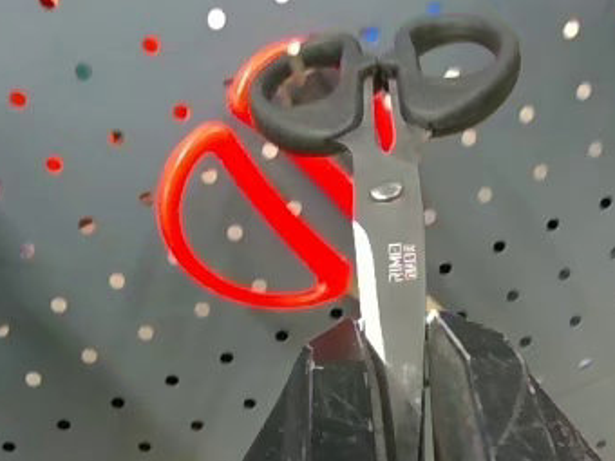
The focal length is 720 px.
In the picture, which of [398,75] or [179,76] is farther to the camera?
[179,76]

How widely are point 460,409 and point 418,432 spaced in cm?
1.2

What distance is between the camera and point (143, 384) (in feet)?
0.960

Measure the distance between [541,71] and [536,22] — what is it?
0.059 ft

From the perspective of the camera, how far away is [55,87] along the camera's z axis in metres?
0.253

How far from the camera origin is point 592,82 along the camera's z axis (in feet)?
0.913

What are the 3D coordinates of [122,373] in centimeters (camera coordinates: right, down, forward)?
(-7.5, 5.8, 28.9)

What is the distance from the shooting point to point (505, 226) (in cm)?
29.3

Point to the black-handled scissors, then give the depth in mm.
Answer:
(393, 102), 143 mm

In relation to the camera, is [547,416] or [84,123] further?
[84,123]

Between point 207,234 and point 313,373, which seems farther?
point 207,234

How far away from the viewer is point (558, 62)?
27.3 centimetres

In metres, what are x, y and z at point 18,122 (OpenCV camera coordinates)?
(-0.099, -0.037, 0.255)

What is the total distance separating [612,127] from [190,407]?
0.676ft

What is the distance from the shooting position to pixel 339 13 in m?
0.256

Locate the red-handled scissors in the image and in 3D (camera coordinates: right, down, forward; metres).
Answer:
(237, 212), at (-0.026, -0.006, 0.273)

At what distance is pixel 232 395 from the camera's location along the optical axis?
29.9cm

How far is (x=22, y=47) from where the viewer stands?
24.8 cm

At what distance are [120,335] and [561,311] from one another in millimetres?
187
